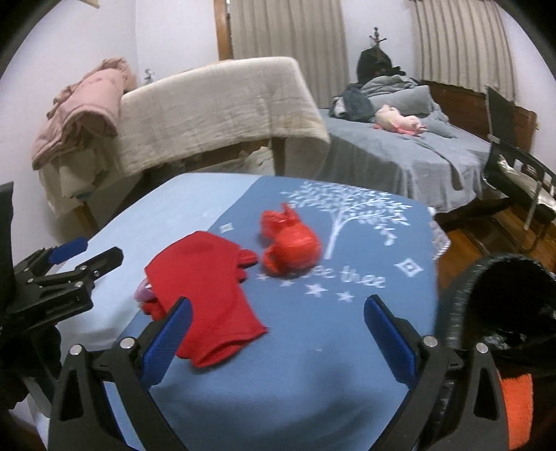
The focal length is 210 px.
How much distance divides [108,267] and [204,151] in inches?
21.13

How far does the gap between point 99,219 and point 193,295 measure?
141.7 cm

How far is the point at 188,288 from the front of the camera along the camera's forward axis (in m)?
0.16

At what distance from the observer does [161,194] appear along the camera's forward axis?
42.4cm

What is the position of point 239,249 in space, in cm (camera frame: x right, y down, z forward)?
(-4.1, 1.4, 22.1)

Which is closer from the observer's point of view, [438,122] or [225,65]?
[225,65]

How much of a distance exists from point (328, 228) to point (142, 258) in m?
0.26

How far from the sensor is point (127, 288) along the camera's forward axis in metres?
0.21

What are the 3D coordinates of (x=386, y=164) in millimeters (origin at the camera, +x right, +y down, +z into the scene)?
(393, -264, 675)

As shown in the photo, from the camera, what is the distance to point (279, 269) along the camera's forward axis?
0.698 ft

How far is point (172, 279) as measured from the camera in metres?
0.17

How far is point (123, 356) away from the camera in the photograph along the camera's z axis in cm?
5.4

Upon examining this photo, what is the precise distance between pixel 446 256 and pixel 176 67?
9.507ft

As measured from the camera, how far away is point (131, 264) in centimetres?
24.8

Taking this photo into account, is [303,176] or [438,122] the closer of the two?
[303,176]

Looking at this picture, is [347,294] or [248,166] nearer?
[347,294]

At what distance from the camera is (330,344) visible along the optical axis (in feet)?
0.50

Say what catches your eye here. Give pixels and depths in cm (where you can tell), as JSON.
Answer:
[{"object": "crumpled red wrapper", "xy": [290, 243], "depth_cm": 20.0}, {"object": "red cloth", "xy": [209, 295], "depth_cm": 16.3}, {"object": "black-lined bin", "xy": [504, 305]}, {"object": "blue table", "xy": [243, 399], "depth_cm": 12.2}]
